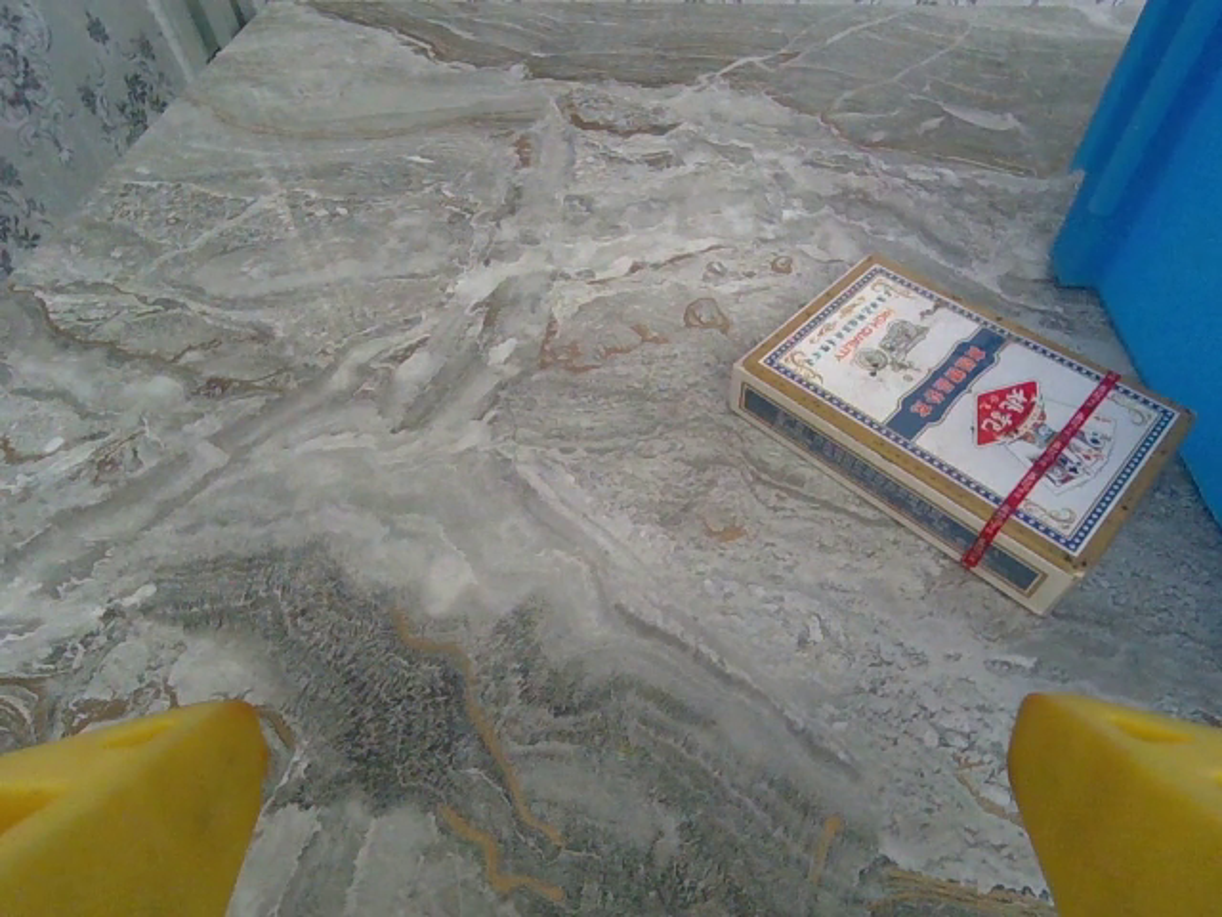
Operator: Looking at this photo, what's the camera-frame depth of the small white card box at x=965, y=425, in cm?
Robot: 17.1 centimetres
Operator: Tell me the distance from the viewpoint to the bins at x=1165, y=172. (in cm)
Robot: 18.3 centimetres
